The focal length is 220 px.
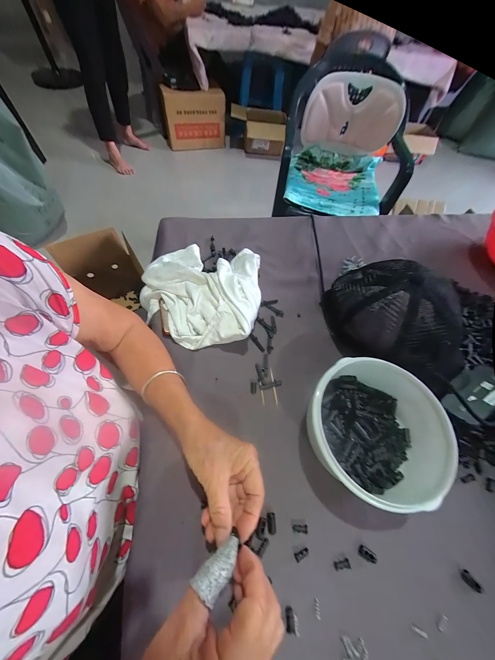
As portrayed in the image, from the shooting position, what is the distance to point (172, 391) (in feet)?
0.93

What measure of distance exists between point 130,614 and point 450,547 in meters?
0.37

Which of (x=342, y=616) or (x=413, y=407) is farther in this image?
(x=413, y=407)

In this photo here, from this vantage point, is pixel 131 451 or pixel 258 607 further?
pixel 131 451

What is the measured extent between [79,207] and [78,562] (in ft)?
6.48

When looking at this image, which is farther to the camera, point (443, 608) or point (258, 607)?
point (443, 608)

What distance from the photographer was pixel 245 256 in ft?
1.41

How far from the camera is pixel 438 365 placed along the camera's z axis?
0.31 meters

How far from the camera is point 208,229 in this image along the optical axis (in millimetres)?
502

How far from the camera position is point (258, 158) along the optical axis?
162.9cm

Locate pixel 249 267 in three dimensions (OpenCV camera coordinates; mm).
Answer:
(3, -115, 411)

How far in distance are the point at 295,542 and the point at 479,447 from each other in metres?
0.29

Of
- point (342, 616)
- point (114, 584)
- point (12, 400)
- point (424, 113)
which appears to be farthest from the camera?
point (424, 113)

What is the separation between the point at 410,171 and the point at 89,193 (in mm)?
1821

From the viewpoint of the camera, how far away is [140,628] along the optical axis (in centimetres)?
22.5

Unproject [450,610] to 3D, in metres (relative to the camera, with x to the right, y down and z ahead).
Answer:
(0.218, 0.302, 0.242)

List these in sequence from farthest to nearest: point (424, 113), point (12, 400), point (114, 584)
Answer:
point (424, 113), point (114, 584), point (12, 400)

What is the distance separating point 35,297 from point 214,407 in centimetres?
24.0

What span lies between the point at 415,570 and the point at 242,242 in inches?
21.94

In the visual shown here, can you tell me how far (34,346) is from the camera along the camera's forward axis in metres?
0.20

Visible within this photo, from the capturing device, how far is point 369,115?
76.2 cm

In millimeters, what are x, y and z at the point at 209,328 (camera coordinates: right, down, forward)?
(-61, -2, 363)

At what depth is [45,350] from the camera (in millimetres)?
208
